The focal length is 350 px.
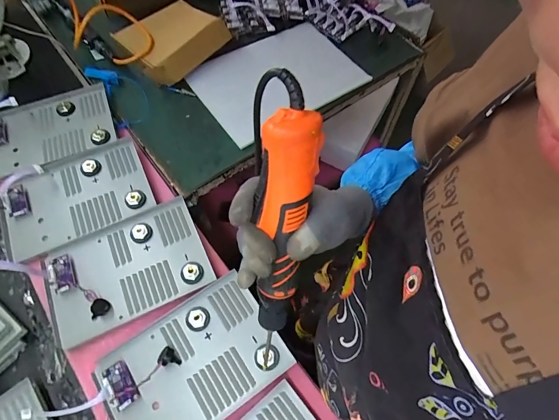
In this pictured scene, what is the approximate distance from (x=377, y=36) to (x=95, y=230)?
90.0 cm

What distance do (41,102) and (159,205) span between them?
0.35m

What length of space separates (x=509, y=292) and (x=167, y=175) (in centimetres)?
64.5

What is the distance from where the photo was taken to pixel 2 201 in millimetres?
612

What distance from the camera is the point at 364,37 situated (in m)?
1.01

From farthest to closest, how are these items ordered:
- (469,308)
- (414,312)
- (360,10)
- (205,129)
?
(360,10) > (205,129) > (414,312) > (469,308)

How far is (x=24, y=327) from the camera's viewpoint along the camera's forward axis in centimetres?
54.4

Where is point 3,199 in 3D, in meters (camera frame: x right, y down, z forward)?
(-0.488, -0.019, 0.618)

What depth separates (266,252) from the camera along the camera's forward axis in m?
0.30

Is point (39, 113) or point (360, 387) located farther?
point (39, 113)

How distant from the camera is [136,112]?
2.428ft

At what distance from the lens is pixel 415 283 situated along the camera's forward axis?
0.24m

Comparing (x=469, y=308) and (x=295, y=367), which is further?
(x=295, y=367)

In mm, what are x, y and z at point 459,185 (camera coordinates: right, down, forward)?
(120, -16, 233)

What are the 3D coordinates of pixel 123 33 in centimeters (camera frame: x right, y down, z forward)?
(-33.1, -37.2, 73.9)

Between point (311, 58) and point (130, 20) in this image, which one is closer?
point (130, 20)

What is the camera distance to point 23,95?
75.0 centimetres

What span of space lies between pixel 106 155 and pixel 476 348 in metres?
0.70

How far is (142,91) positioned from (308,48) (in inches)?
20.13

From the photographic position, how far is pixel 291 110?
0.864ft

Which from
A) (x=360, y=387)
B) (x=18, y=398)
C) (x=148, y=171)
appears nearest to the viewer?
(x=360, y=387)

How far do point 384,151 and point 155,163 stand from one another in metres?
0.49

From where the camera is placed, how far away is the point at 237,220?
0.933 ft
